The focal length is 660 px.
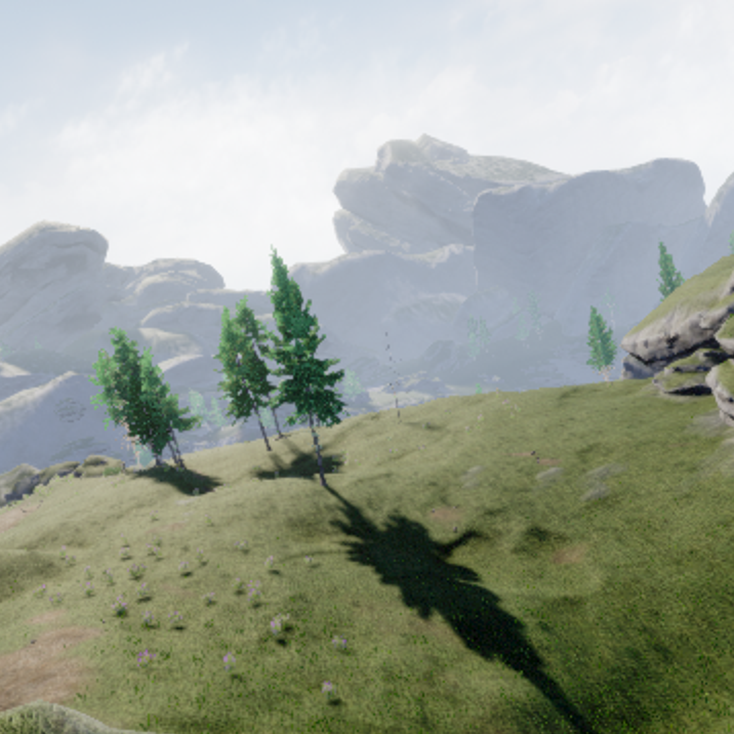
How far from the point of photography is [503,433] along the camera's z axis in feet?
154

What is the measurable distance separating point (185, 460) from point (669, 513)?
1789 inches

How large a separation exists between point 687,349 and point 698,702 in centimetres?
3541

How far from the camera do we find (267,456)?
57659 mm

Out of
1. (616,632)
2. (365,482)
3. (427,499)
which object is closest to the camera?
(616,632)

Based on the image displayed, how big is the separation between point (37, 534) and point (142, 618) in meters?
20.0

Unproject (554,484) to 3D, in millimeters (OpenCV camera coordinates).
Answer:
(10527, 6943, 37790)

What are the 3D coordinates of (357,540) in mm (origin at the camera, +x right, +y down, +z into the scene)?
(-620, 9725, 35579)

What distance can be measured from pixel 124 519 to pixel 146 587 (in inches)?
549

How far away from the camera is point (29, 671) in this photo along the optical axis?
21.6 m

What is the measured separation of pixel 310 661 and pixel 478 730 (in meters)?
6.37

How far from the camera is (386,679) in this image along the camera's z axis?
22.0m

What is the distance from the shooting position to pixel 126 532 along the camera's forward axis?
3897 centimetres

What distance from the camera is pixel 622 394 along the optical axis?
5002 centimetres

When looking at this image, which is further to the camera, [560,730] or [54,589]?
[54,589]

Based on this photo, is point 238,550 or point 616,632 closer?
point 616,632

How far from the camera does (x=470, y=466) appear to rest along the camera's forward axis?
42332 mm

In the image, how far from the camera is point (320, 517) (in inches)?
1501

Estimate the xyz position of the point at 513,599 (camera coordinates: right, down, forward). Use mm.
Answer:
(6272, 10277, 28408)

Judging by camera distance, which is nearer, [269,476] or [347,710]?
[347,710]

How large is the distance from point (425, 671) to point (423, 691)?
1236 millimetres

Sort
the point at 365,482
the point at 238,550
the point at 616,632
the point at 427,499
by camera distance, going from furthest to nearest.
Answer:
the point at 365,482, the point at 427,499, the point at 238,550, the point at 616,632

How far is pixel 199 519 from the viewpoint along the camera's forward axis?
38.8 meters
